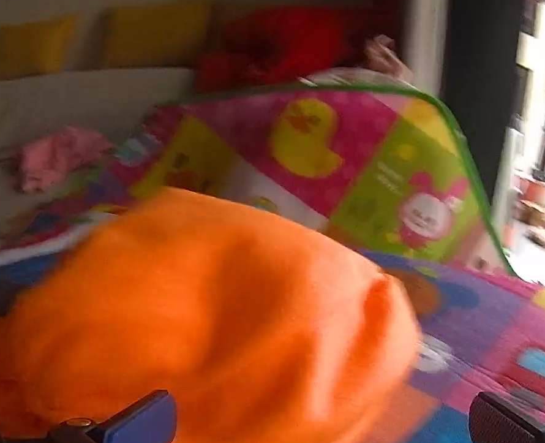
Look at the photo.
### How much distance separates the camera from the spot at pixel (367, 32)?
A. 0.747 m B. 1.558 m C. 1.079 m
C.

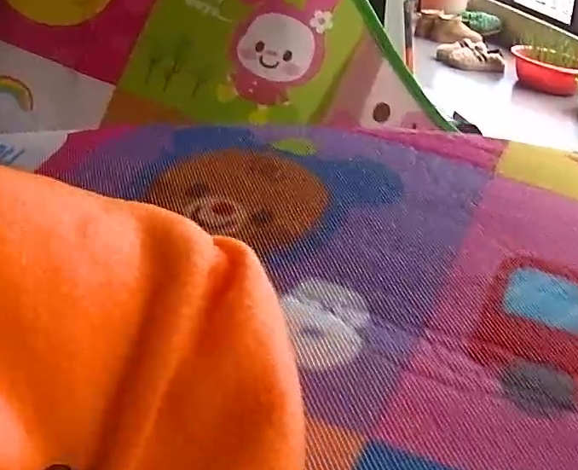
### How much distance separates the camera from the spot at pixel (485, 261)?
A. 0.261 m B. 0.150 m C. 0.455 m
A.

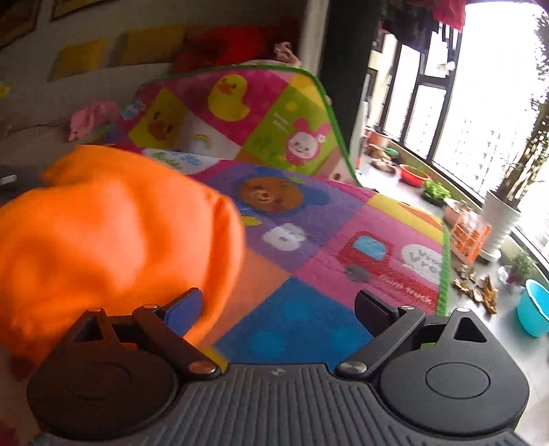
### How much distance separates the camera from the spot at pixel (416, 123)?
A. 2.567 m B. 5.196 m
A.

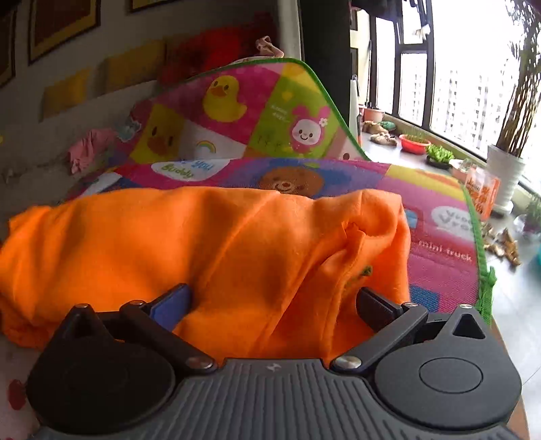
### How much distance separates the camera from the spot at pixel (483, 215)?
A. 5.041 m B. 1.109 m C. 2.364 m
B.

